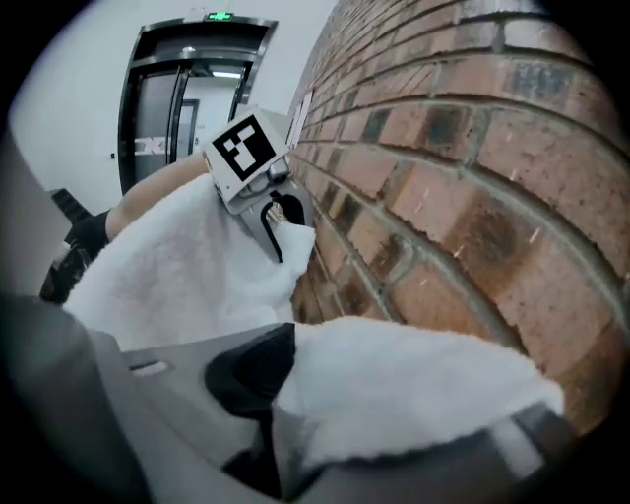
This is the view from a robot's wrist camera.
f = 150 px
[request] I want the depth gap: how far behind pixel (413,284) is pixel (336,173)?
[reply] 136 millimeters.
[request] From the camera's point of view, is pixel (411,182) more than 69 millimeters away? Reply YES or NO.
[reply] YES
[request] camera to pixel (366,128) distance pls
[reply] 161 millimeters.
[request] Find the real distance, not the image one, between pixel (411,182) and pixel (408,189).
[reply] Looks like 7 millimeters.
[request] From where this photo was taken, how far away is pixel (408,189)?
[reply] It's 110 millimeters away.
[request] How far is it from pixel (364,132) over to pixel (372,257)?
[reply] Around 170 millimeters.
[request] How far away from the viewer does pixel (372,257) sit?
[reply] Pixel (372,257) sits about 147 millimeters away.
[request] Measure pixel (366,128) to pixel (413,284), straight line.
[reply] Around 202 millimeters, point to point.
